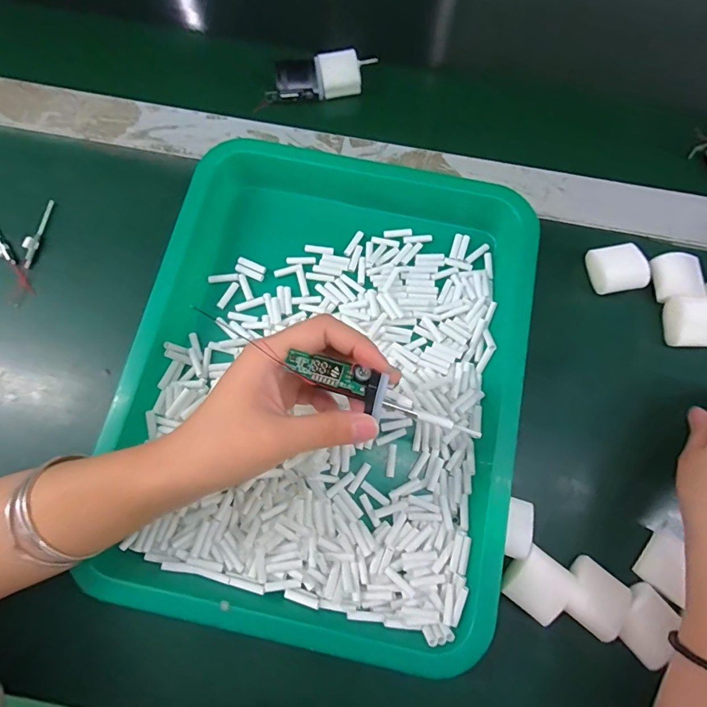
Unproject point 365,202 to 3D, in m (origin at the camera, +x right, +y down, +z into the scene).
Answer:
(0.010, -0.130, 0.382)

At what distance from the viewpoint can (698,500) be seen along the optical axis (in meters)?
0.261

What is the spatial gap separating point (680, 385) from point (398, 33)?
3.656 feet

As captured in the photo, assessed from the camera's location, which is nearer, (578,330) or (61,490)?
(61,490)

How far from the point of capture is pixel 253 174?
1.163 ft

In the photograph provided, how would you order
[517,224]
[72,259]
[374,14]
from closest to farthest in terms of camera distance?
[517,224], [72,259], [374,14]

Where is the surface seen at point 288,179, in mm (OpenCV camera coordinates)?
(-54, -144, 366)

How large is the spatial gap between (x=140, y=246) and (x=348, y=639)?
37.5cm

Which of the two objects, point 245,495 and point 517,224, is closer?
point 245,495

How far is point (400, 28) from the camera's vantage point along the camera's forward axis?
107.8 cm

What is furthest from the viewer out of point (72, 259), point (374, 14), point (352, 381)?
point (374, 14)

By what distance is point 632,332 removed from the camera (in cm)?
34.0

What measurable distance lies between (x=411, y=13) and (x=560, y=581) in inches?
48.49

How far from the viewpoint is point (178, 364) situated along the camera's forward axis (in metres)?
0.319

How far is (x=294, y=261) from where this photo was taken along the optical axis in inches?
13.64

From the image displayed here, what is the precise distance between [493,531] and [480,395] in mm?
88

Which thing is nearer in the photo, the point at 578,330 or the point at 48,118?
the point at 578,330

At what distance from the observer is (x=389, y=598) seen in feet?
0.903

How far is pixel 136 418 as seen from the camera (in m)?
0.295

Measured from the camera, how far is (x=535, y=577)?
277mm

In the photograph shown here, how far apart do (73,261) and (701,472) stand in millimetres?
482

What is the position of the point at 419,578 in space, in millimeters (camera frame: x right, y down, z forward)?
(41, 141, 278)

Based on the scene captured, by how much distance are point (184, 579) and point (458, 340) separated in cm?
24.3
